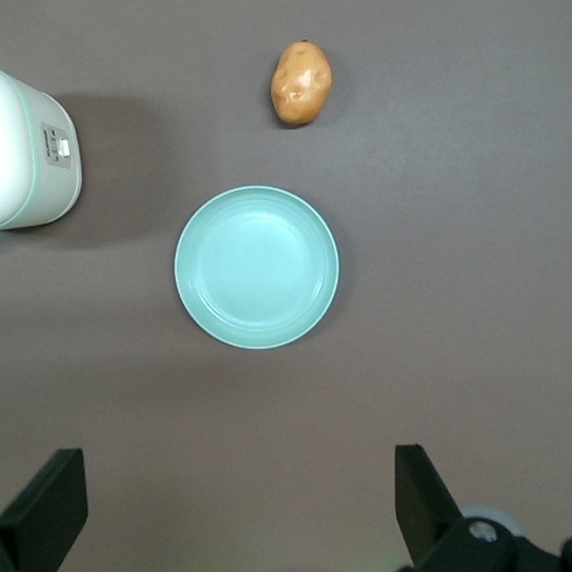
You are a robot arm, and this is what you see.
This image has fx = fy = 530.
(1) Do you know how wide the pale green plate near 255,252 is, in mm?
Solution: 198 mm
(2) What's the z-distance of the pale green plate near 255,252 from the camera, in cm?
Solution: 64.6 cm
